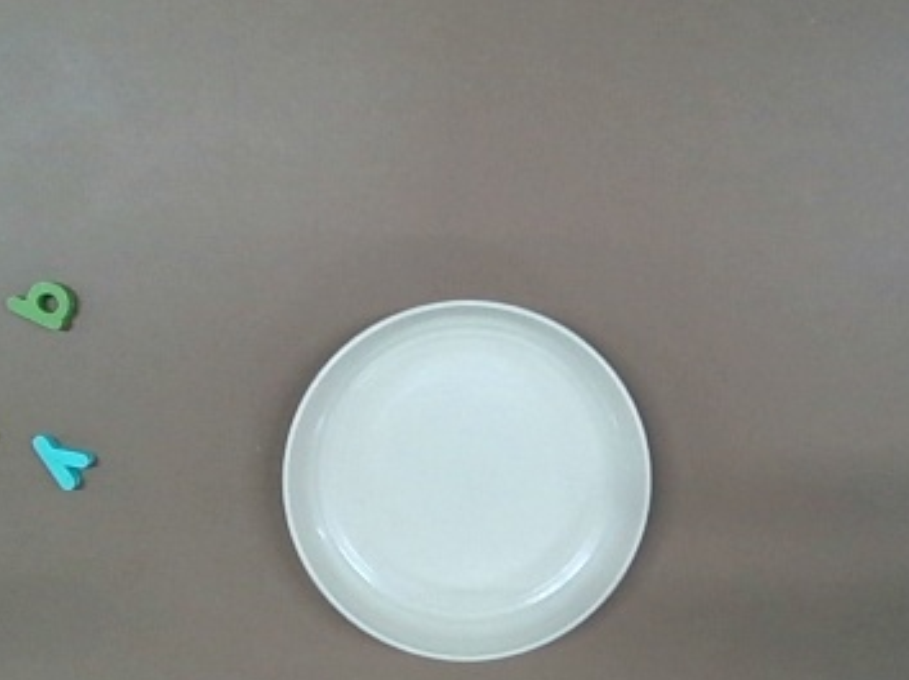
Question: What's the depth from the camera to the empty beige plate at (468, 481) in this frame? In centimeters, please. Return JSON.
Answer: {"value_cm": 55.5}

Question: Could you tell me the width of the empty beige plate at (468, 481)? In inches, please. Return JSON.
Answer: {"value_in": 7.8}

